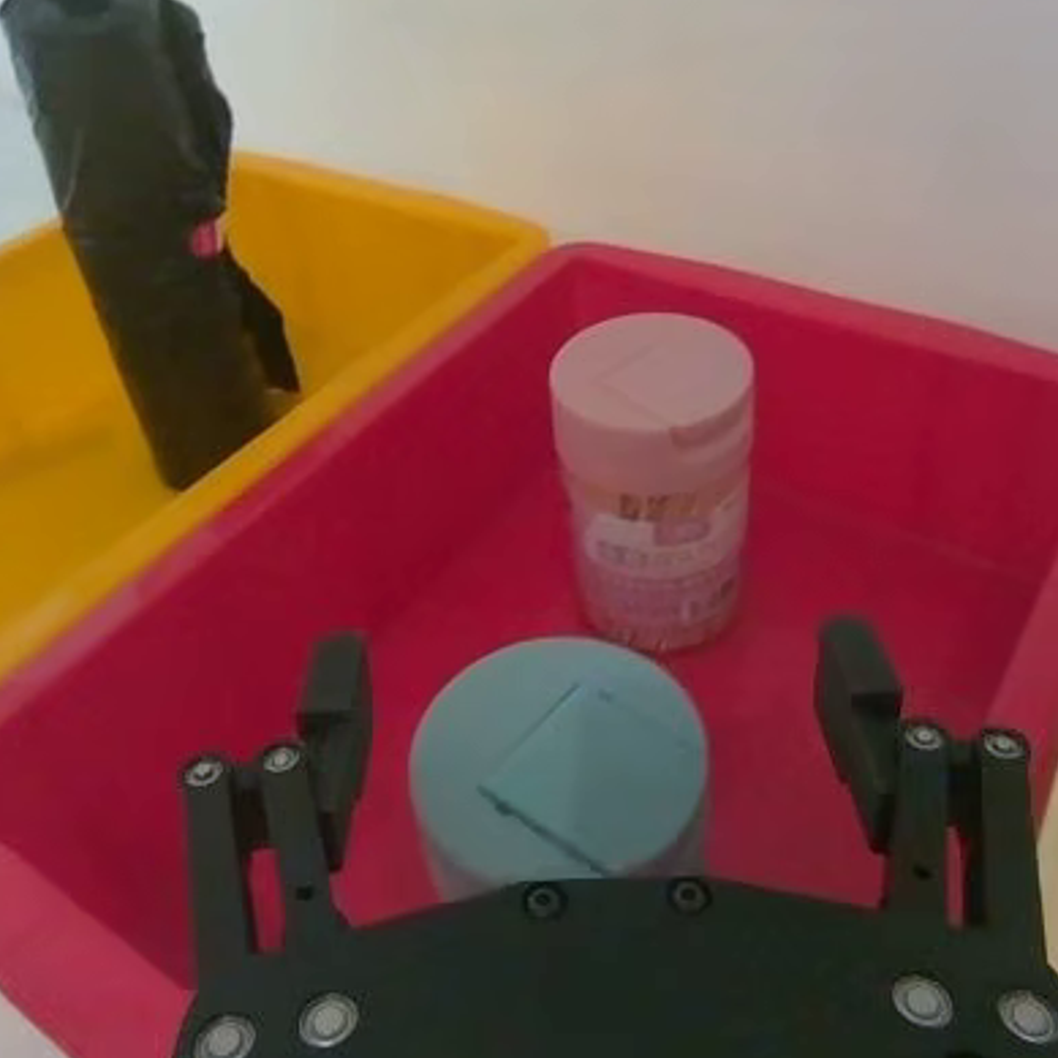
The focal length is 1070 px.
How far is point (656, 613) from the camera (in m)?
0.280
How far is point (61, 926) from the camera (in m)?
0.173
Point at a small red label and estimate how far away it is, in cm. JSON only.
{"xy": [202, 240], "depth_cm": 31.2}
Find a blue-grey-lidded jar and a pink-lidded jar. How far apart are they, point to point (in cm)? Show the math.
Blue-grey-lidded jar: at (553, 765), depth ≈ 17.3 cm
Pink-lidded jar: at (654, 466), depth ≈ 24.8 cm
Gap across the image ≈ 5.1 cm
Depth gap = 24.8 − 17.3 = 7.5 cm
Total distance = √(gap across the image² + depth gap²) = √(5.1² + 7.5²) = 9.1 cm
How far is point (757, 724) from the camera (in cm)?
27.3
